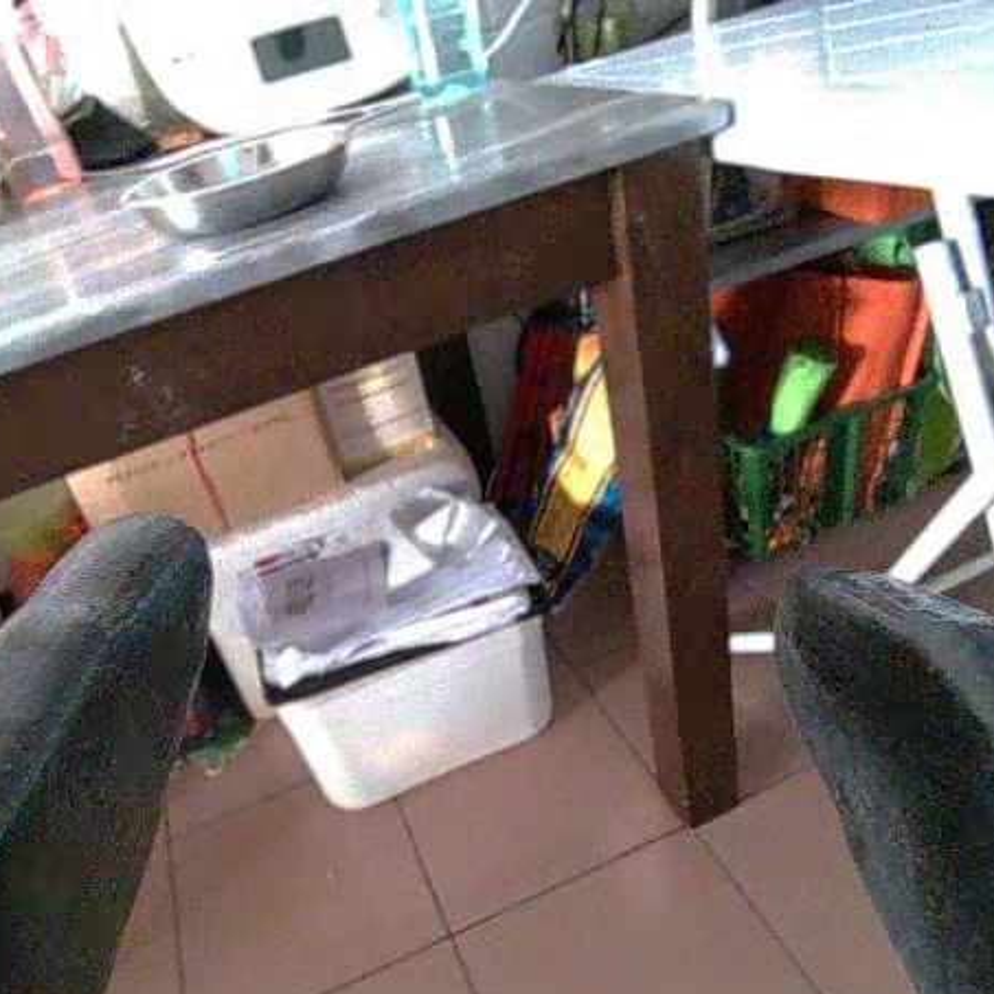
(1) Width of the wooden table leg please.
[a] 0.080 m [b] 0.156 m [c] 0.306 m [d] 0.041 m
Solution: a
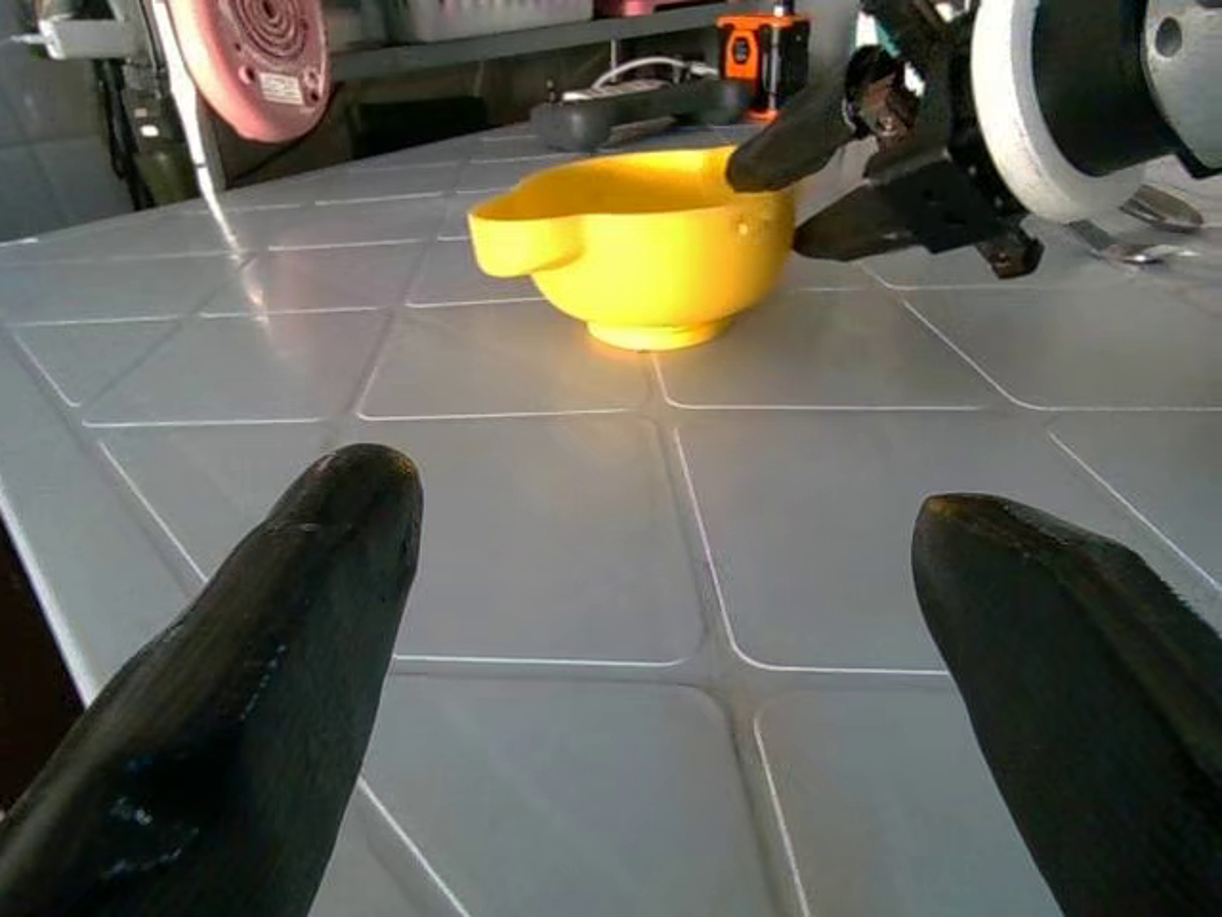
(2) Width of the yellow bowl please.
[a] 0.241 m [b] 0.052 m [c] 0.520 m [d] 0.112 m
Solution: d
